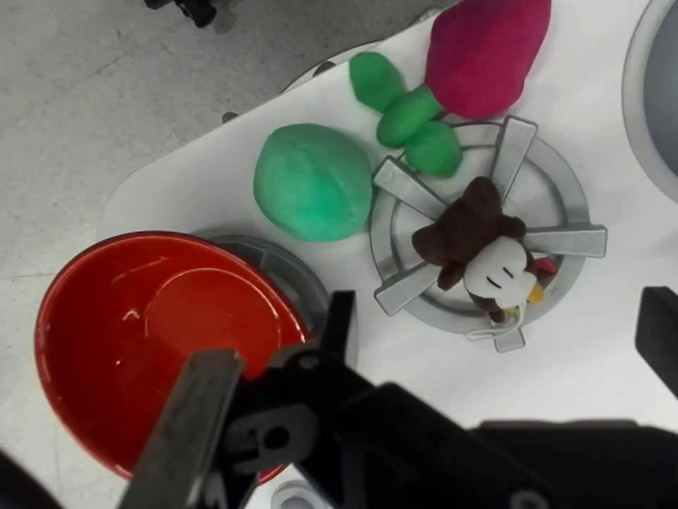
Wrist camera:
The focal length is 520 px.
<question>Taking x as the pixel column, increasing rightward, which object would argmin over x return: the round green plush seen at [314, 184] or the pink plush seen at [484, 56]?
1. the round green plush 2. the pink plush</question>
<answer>1</answer>
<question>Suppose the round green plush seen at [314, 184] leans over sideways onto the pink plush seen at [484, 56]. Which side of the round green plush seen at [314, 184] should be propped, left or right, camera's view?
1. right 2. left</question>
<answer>1</answer>
